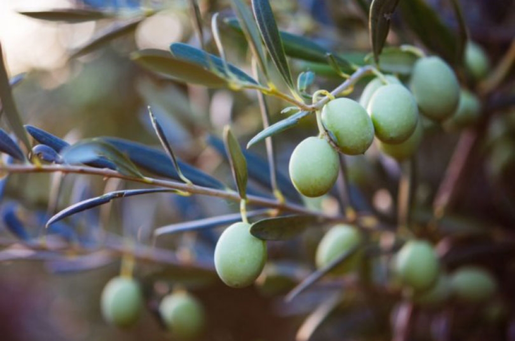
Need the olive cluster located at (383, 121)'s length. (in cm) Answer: 6.1
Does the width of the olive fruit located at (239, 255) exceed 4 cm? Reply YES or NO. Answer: NO
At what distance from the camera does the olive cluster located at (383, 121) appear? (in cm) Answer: 27.5
